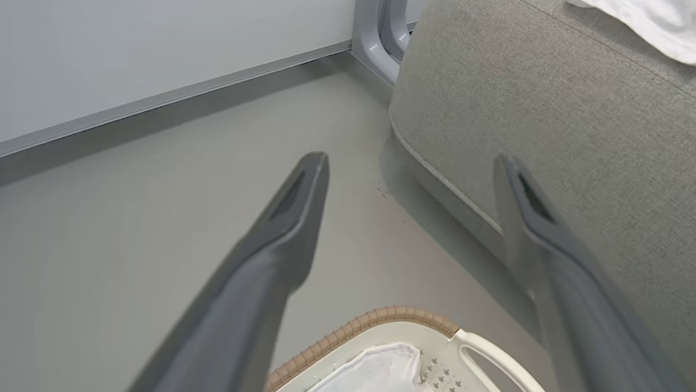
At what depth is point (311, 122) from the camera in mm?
710

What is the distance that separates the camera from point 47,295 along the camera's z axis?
0.483m

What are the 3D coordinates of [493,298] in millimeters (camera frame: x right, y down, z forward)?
(195, 136, 531)

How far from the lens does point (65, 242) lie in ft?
1.722

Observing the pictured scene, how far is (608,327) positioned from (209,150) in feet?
2.090

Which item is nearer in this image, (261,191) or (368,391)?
(368,391)

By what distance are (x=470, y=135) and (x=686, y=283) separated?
231 millimetres

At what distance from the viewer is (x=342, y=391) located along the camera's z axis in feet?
1.179

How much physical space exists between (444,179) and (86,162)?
0.494 meters

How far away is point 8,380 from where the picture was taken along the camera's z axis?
42.6cm

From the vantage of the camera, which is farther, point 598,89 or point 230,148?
point 230,148

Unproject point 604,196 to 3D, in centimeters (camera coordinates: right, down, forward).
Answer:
(22.0, 0.1, 32.7)

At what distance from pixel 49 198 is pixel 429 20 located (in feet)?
1.718

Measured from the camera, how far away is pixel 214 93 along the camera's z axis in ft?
2.367

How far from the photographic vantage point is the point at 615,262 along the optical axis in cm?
34.0

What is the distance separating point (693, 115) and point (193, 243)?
0.538 m

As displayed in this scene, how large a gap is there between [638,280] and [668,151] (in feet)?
0.389

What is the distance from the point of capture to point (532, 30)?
34.2 cm

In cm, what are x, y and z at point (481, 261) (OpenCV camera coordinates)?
(19.0, 9.3, 56.5)

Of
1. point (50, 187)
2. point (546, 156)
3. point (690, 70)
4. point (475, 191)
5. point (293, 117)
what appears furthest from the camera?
point (293, 117)

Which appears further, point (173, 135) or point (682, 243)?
point (173, 135)

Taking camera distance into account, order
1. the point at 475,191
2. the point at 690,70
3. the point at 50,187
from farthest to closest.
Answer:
1. the point at 50,187
2. the point at 475,191
3. the point at 690,70

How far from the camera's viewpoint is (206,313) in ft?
0.242
